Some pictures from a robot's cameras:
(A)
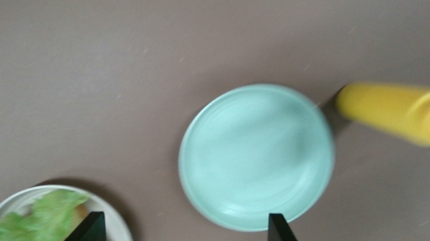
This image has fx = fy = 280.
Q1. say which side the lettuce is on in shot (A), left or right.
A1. left

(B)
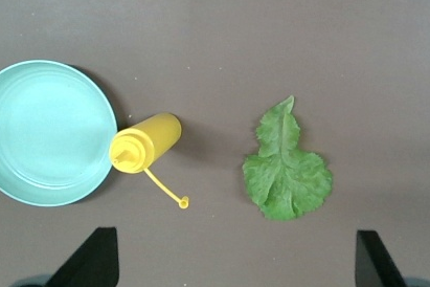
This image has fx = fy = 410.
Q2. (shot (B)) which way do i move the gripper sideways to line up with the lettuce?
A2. right

